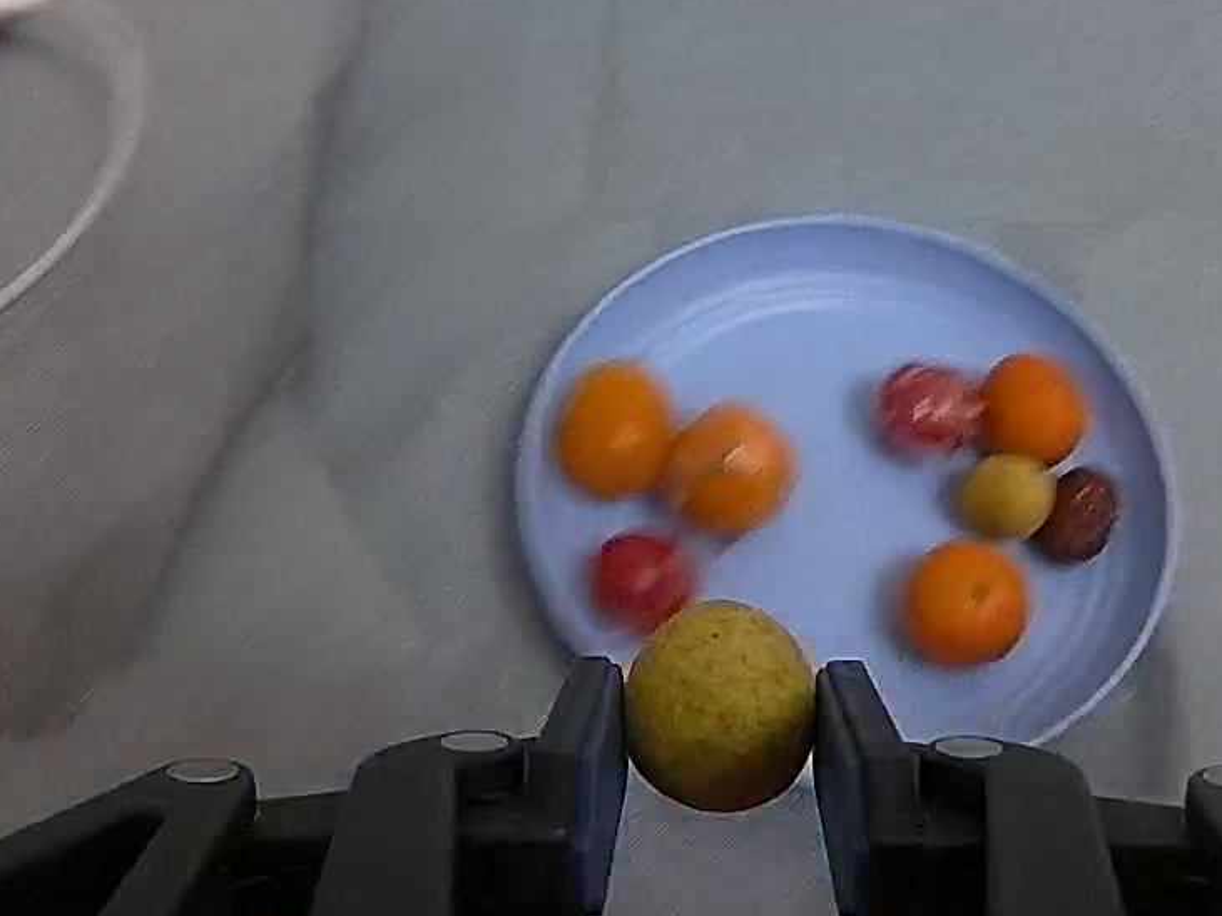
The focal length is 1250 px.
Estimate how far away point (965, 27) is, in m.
0.532
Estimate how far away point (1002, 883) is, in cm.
8.0
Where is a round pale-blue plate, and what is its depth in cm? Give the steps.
Pixel: (763, 288)
Endpoints: (533, 389), (1175, 543)
Apparent size = sqrt((1175 - 533)^2 + (543 - 389)^2) = 660 px
Actual size ≈ 20.4 cm
Depth = focal length * actual size / apparent size = 1250 * 20.4 / 660 = 38.6 cm
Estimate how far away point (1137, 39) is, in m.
0.535
